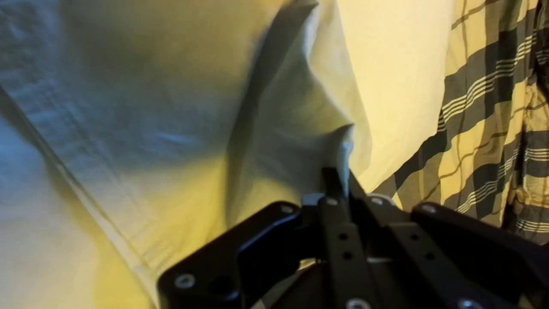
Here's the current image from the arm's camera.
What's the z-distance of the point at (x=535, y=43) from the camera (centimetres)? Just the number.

74.4

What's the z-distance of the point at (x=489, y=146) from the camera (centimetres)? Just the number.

76.1

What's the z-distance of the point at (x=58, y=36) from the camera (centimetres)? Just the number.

12.9

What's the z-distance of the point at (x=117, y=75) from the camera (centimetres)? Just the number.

14.4

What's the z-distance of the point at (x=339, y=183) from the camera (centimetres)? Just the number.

14.8

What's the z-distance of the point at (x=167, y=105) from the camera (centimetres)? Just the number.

16.0

